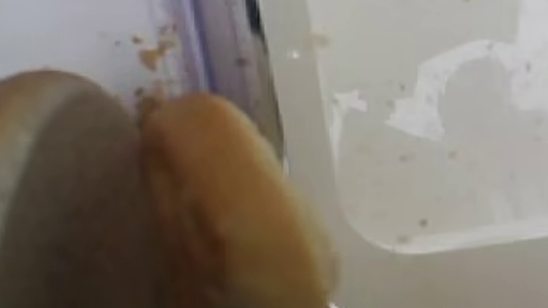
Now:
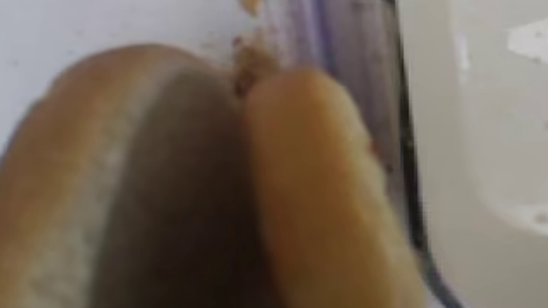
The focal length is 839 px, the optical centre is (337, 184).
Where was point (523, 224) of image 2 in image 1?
[388, 245]
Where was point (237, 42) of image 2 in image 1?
[139, 92]
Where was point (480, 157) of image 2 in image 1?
[349, 187]
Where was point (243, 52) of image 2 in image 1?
[144, 101]
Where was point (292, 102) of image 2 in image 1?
[180, 119]
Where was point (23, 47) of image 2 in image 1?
out of view
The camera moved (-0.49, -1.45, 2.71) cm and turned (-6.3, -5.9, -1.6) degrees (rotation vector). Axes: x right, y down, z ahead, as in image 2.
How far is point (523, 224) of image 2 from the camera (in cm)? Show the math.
Match in image 1: (388, 245)
Lens distortion: small
With the camera's turn undone = (388, 245) rotated by (6.3, 5.9, 1.6) degrees = (475, 155)
Disparity in y = 155 - 224 = -69 px
Pixels from centre = 155 - 184 = -29 px
Depth = (focal length * move down - pixels from centre * move ahead) / disparity = (839 * (-1.45) - (-29) * 2.71) / (-69) = (-1216.55 - (-78.59)) / (-69) = -1137.96 / (-69) = 16.5 cm
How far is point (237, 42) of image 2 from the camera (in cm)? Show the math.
Match in image 1: (139, 92)
Lens distortion: small
With the camera's turn undone = (139, 92) rotated by (6.3, 5.9, 1.6) degrees = (230, -5)
Disparity in y = -5 - 42 = -47 px
Pixels from centre = -5 - 184 = -189 px
Depth = (focal length * move down - pixels from centre * move ahead) / disparity = (839 * (-1.45) - (-189) * 2.71) / (-47) = (-1216.55 - (-512.19)) / (-47) = -704.36 / (-47) = 15.0 cm
